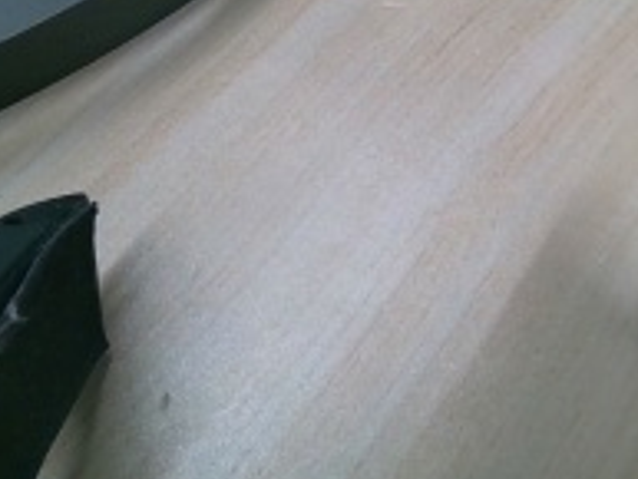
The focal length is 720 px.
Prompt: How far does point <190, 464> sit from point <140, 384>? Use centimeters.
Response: 1.3

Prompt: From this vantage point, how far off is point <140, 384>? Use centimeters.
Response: 10.1

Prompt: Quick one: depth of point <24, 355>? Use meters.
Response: 0.071

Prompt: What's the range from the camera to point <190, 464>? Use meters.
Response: 0.097

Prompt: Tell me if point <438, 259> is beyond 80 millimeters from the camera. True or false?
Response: True

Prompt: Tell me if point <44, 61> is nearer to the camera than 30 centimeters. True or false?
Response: True

